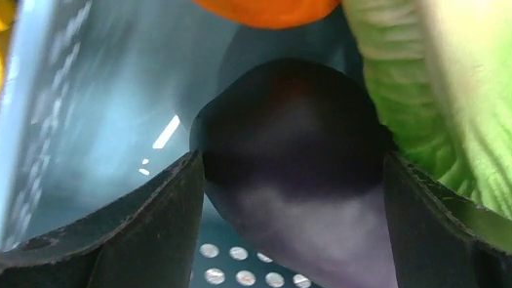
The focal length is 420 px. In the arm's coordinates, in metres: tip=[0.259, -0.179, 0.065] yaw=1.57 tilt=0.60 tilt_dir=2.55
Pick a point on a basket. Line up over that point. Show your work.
Basket: at (124, 58)
Going straight down, the gripper lands at: (293, 163)
Gap right in the image ~ -0.051 m
Gap up in the image ~ 0.030 m
Image right, in the arm's axes = (cos(yaw), sin(yaw)) = (cos(1.57), sin(1.57)) = (0.001, 1.000)
Image up, in the arm's axes = (-sin(yaw), cos(yaw)) = (-1.000, 0.001)
Move = gap right * image right + gap up * image up = -0.051 * (0.001, 1.000) + 0.030 * (-1.000, 0.001) = (-0.030, -0.051) m
Goal = tip + move = (0.259, -0.179) + (-0.030, -0.051) = (0.229, -0.230) m
Length of the move = sqrt((-0.030)**2 + (-0.051)**2) = 0.059 m
Lined up to begin with (within 0.02 m)? 0.059 >= 0.02, so no
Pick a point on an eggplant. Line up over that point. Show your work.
Eggplant: at (291, 139)
Going straight down, the gripper lands at: (293, 163)
Gap right in the image ~ -0.004 m
Gap up in the image ~ 0.014 m
Image right, in the arm's axes = (cos(yaw), sin(yaw)) = (cos(1.57), sin(1.57)) = (0.001, 1.000)
Image up, in the arm's axes = (-sin(yaw), cos(yaw)) = (-1.000, 0.001)
Move = gap right * image right + gap up * image up = -0.004 * (0.001, 1.000) + 0.014 * (-1.000, 0.001) = (-0.014, -0.004) m
Goal = tip + move = (0.259, -0.179) + (-0.014, -0.004) = (0.245, -0.183) m
Length of the move = sqrt((-0.014)**2 + (-0.004)**2) = 0.015 m
Lined up to begin with (within 0.02 m)? 0.015 < 0.02, so yes
